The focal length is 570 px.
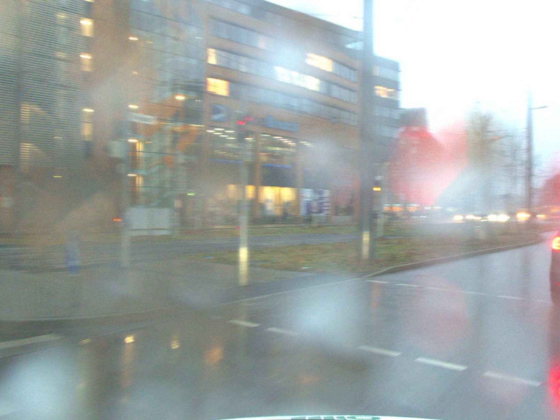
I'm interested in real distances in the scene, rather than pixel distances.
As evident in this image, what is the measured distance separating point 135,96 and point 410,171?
68.9m

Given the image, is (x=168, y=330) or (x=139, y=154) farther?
(x=139, y=154)

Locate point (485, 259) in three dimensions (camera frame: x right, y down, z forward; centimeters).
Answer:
(605, 139, 1642)

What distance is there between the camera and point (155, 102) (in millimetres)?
13724

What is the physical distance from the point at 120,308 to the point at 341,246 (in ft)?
49.2

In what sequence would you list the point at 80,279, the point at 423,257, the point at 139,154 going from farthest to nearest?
the point at 423,257, the point at 139,154, the point at 80,279

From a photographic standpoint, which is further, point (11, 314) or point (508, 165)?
point (508, 165)

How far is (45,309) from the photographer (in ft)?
25.5

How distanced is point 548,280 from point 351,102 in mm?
20462

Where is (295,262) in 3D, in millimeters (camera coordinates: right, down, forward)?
(428, 1332, 15107)

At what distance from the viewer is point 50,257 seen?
7854 millimetres

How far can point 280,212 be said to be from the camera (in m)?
71.1

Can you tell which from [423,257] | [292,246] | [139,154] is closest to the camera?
[139,154]

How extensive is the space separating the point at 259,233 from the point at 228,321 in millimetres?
25454

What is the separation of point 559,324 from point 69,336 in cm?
680

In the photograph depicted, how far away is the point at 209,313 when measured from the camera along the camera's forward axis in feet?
27.3

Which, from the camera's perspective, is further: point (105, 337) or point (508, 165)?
point (508, 165)

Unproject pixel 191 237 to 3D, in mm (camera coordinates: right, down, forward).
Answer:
(-4487, 1351, 29131)

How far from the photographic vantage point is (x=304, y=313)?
27.3 feet

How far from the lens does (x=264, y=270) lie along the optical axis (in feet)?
43.9

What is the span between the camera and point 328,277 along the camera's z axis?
12.1 metres

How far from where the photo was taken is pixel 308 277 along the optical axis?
39.6 feet

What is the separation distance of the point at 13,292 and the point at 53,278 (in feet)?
5.86
